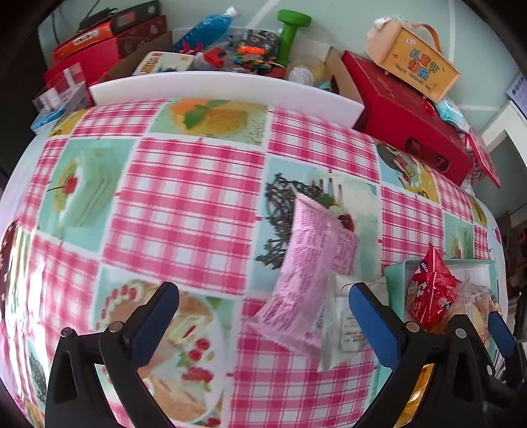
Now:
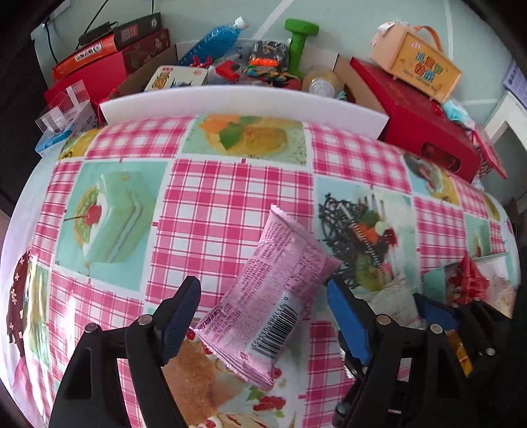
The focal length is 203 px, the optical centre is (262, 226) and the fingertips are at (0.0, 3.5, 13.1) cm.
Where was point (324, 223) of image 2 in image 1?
[270, 201]
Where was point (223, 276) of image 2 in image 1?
[166, 243]
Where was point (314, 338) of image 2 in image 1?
[246, 315]
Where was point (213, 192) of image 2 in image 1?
[169, 167]
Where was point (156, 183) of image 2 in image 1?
[123, 159]
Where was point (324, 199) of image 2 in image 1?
[274, 178]
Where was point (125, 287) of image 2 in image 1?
[87, 249]
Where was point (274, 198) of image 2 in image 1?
[223, 175]
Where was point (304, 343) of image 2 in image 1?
[235, 319]
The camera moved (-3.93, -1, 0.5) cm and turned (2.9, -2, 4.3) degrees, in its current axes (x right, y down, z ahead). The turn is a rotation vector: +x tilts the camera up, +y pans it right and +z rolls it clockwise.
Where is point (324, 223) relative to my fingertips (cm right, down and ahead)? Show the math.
Same point in image 1: (270, 201)
Lens distortion: small
With the camera's turn undone = (270, 201) rotated by (-2.9, 2, -4.3) degrees = (276, 211)
Parallax in x = 276 − 324 = -48 px
Pixels from centre = 276 − 262 = 14 px
Depth = (focal length × move right − pixels from centre × move ahead) / parallax = (203 × (-3.93) − 14 × 0.5) / (-48) = (-797.79 − 7) / (-48) = -804.79 / (-48) = 16.8 cm
Right of the camera ≈ 5.3 cm
Down from the camera ≈ -0.3 cm
Offset = (right, down, depth) − fingertips = (5.3, -0.3, 16.8) − (0.0, 3.5, 13.1) = (5.3, -3.8, 3.7) cm
Would the fingertips close on that exact spot? no
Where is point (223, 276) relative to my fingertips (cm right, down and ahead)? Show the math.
Same point in image 1: (166, 243)
Lens distortion: too large to triangulate
Depth ≈ 13.9 cm
Right of the camera ≈ -2.8 cm
Down from the camera ≈ 3.5 cm
Offset = (right, down, depth) − fingertips = (-2.8, 3.5, 13.9) − (0.0, 3.5, 13.1) = (-2.8, 0.0, 0.8) cm
Would the fingertips close on that exact spot? maybe
